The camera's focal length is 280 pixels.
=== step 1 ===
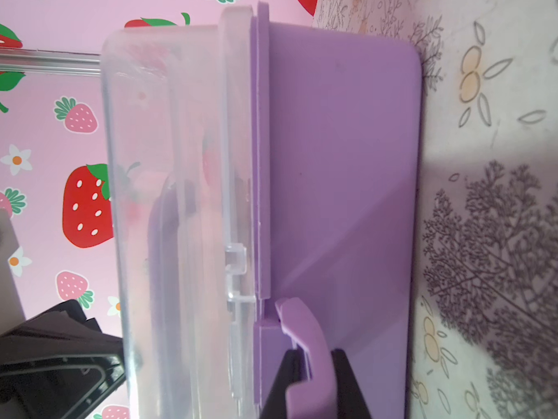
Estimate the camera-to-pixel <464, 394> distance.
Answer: 9 centimeters
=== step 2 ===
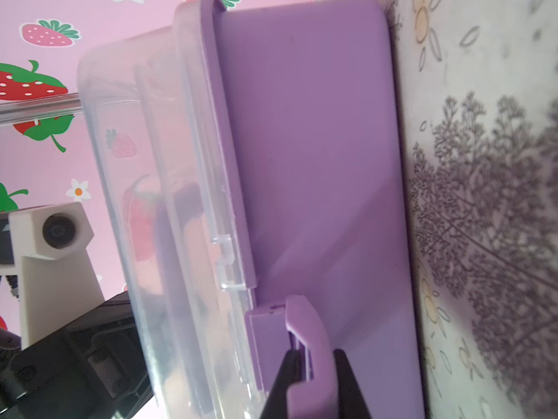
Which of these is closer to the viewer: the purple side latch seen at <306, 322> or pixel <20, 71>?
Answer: the purple side latch seen at <306, 322>
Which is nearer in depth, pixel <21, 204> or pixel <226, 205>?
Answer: pixel <226, 205>
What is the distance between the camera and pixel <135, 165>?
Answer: 11 centimeters
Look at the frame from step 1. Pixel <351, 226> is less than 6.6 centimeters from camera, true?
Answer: no
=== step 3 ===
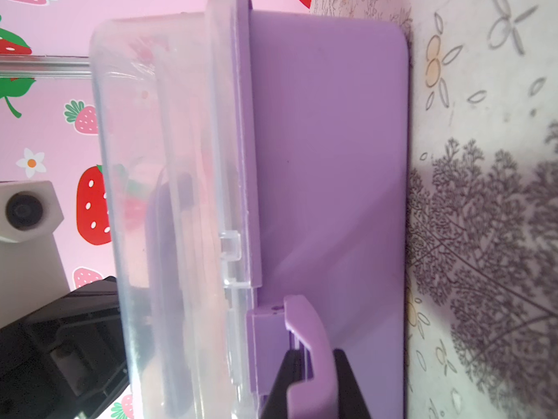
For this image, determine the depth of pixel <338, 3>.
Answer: 24 centimeters
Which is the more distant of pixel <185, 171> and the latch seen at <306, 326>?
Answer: pixel <185, 171>
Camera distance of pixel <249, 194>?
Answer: 11 centimeters
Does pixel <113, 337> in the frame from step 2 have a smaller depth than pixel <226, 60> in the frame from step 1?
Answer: no
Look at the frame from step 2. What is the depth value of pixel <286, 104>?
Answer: 10 centimeters
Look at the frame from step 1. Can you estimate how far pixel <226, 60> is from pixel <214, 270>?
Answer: 7 centimeters
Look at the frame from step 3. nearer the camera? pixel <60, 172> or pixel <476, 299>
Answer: pixel <476, 299>
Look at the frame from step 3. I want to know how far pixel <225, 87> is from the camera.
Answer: 10 centimeters
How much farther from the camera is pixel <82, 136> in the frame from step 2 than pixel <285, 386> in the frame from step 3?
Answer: 71 centimeters
